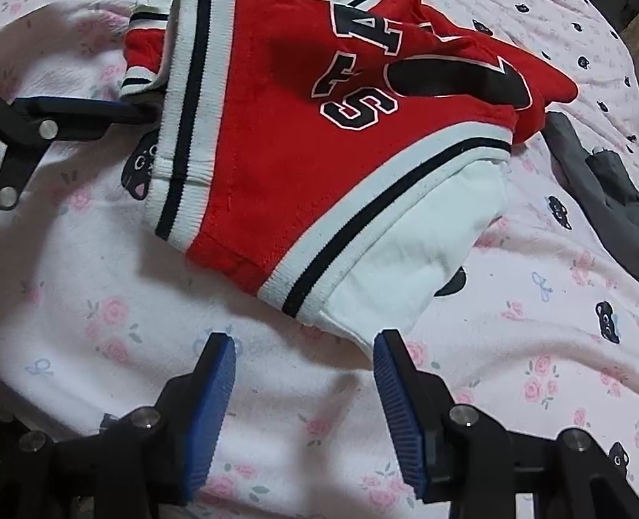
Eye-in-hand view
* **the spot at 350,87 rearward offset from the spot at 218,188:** 3.3 centimeters.
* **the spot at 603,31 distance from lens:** 63.4 centimeters.
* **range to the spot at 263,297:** 13.1 centimeters.
